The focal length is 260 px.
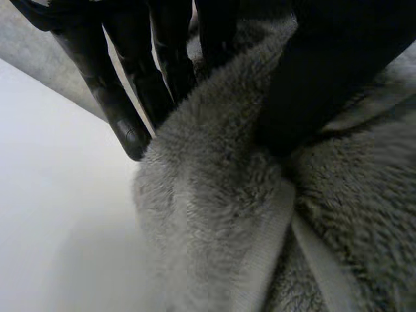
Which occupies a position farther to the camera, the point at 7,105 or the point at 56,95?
the point at 56,95

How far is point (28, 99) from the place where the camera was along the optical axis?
0.39m

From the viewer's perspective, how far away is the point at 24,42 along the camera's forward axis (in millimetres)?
412

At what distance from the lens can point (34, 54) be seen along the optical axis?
16.49 inches

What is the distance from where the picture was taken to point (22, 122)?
1.172 ft

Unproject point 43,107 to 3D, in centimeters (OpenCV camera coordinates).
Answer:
(-25.9, -7.9, 39.6)

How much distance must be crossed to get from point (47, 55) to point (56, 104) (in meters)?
0.09

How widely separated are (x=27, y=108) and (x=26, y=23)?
14.7 centimetres

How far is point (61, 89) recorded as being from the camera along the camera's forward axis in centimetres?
44.0

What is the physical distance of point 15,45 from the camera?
41.1cm

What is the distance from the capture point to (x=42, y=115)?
1.257 ft

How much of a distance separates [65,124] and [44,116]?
3.1 centimetres

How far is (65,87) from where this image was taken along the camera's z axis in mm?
440

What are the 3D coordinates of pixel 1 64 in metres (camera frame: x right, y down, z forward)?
(-0.331, -0.151, 0.405)

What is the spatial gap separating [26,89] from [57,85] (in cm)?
5.0
